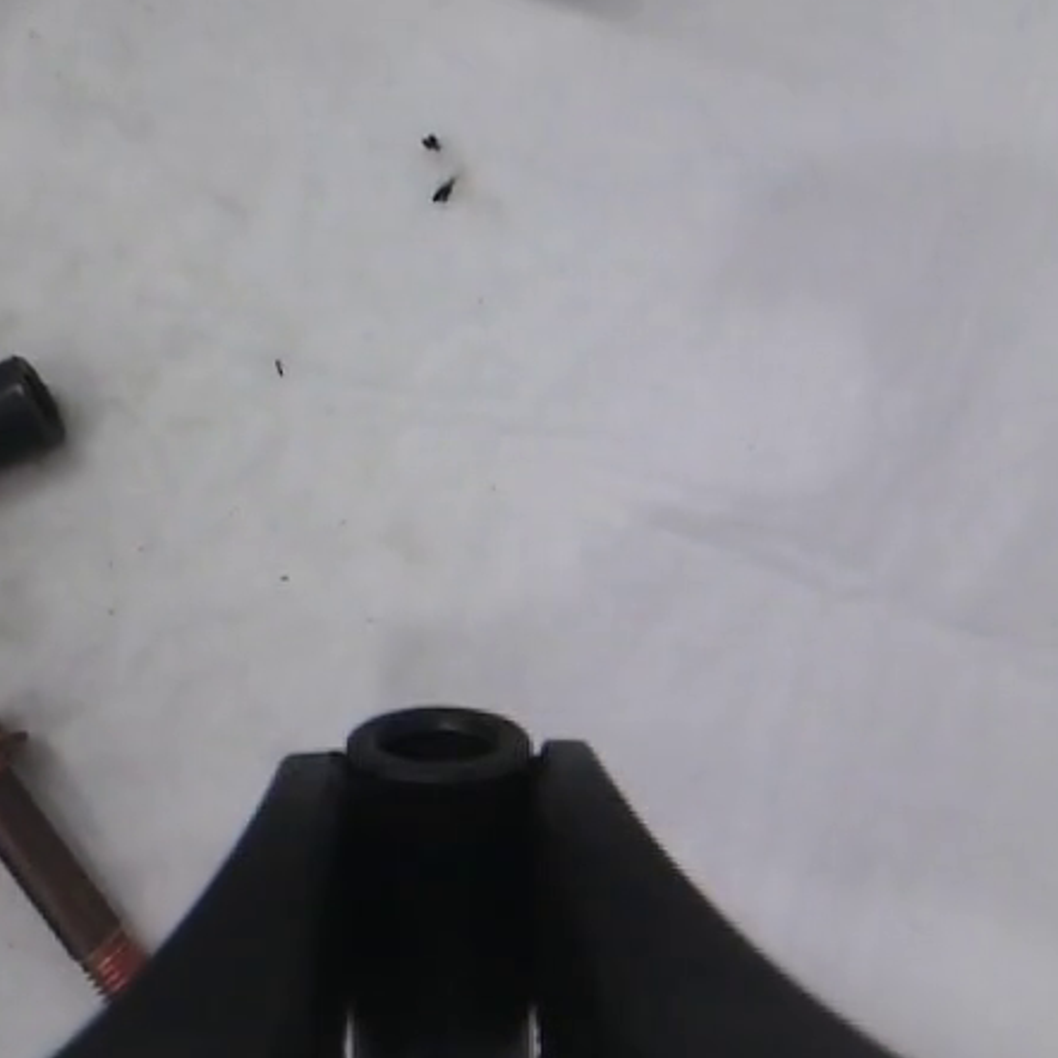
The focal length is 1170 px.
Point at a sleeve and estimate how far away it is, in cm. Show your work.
Location: (439, 922)
Edge pixels: (350, 908), (531, 910)
Size in pixels = sqrt((531 - 350)**2 + (910 - 908)**2) = 181 px
Physical size ~ 1.6 cm
Depth = focal length * physical size / size in pixels = 1170 * 1.6 / 181 = 10.3 cm
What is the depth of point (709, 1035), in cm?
7.2
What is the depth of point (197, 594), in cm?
21.1
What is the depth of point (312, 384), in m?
0.215
